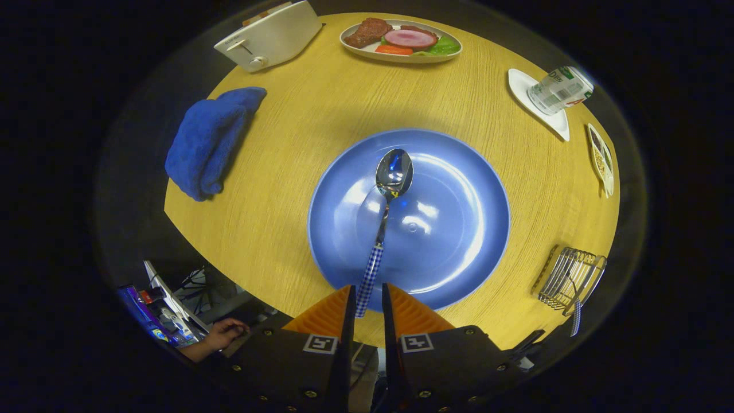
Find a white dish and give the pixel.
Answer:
(558, 123)

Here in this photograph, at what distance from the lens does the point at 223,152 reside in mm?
175

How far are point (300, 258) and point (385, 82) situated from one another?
0.902 ft

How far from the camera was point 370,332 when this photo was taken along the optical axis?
0.649ft

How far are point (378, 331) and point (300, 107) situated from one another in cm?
34.8

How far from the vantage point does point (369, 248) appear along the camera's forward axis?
0.617 feet

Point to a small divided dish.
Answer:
[601,160]

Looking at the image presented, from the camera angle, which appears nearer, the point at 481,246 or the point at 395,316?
the point at 395,316

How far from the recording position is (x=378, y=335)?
19.7cm

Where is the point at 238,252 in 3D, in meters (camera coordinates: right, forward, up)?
(-0.189, 0.212, -0.062)

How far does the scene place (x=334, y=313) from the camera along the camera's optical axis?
0.098m

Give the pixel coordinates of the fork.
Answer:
(575, 318)

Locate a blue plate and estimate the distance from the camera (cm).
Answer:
(453,230), 18.2 cm

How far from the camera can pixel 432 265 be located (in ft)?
0.605

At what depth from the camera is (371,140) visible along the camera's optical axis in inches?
6.43

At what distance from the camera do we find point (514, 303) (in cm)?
18.0

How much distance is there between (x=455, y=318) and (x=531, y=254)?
14.0 cm

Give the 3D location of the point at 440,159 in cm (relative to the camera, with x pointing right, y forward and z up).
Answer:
(7.0, 17.7, 6.4)

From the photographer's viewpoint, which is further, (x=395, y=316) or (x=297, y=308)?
(x=297, y=308)

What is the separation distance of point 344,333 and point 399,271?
11.7 centimetres
